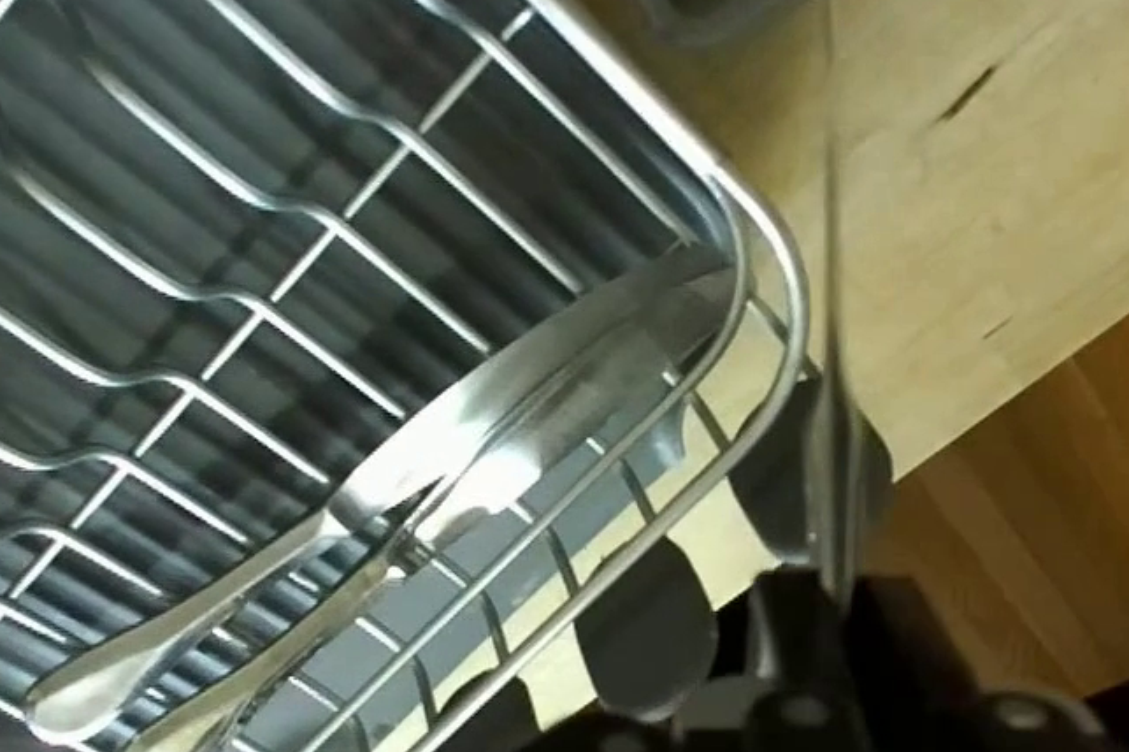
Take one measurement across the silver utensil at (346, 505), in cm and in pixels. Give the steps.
True size ~ 24.5 cm
Edges: (34, 729), (706, 249)
Apparent size = sqrt((706 - 34)**2 + (729 - 249)**2) = 826 px
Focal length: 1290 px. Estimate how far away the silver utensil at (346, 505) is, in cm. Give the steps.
Distance = focal length * true size / apparent size = 1290 * 24.5 / 826 = 38.3 cm
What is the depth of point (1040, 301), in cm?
44.4
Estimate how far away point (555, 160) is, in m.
0.347
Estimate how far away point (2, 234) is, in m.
0.336
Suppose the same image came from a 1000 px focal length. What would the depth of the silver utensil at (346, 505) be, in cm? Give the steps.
Distance = focal length * true size / apparent size = 1000 * 24.5 / 826 = 29.7 cm
